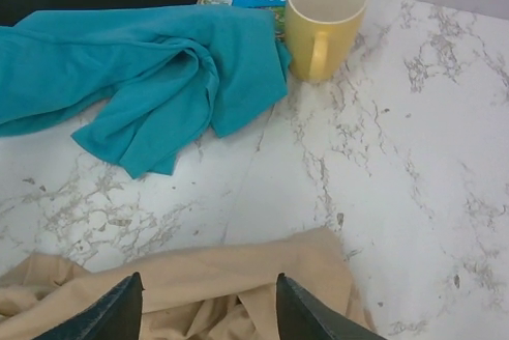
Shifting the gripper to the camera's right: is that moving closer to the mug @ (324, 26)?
yes

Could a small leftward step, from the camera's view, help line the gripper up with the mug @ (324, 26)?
no

